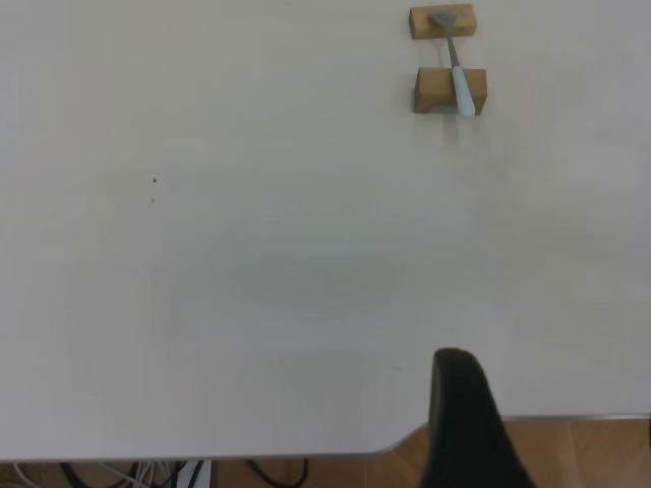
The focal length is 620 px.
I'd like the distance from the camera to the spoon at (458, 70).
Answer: I'd estimate 55.1 cm.
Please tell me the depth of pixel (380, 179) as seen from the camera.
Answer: Close to 54.6 cm.
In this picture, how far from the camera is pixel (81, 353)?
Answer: Somewhere near 47.6 cm.
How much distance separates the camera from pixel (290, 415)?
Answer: I'd estimate 45.7 cm.
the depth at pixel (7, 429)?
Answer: The camera is 45.2 cm from pixel (7, 429).
